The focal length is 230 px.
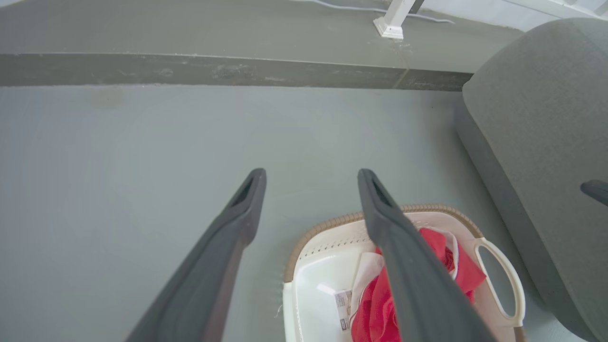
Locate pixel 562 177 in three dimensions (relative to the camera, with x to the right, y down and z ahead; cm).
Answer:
(41.1, 2.3, 34.9)

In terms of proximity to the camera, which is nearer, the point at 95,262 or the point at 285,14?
the point at 95,262

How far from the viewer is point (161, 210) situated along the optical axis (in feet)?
1.217

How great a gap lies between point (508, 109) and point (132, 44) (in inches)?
28.04

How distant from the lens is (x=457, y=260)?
29.6 centimetres

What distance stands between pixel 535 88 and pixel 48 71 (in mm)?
868

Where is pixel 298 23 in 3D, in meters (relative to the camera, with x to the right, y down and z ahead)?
(-0.014, -0.346, 0.567)

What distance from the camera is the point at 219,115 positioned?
47.7 cm

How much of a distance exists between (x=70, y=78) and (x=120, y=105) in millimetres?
104

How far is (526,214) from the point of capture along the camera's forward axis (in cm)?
41.1

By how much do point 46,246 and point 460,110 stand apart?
807 millimetres

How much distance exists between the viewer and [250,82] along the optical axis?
1.703 ft

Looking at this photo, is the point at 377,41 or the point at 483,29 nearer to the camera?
the point at 377,41

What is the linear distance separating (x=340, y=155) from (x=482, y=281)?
30.8 centimetres

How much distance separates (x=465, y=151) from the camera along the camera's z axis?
1.911ft

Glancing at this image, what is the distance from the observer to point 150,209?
1.209 ft

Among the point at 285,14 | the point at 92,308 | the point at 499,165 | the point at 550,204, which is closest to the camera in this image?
the point at 92,308

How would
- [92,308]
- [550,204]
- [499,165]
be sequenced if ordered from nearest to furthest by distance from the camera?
[92,308]
[550,204]
[499,165]

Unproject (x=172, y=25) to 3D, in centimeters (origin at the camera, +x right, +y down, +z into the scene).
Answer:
(-27.1, -28.5, 46.8)

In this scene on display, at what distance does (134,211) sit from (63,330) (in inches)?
6.72

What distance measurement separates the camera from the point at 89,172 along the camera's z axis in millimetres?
373

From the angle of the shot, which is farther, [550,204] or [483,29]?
[483,29]

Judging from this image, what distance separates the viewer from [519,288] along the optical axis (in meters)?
0.270
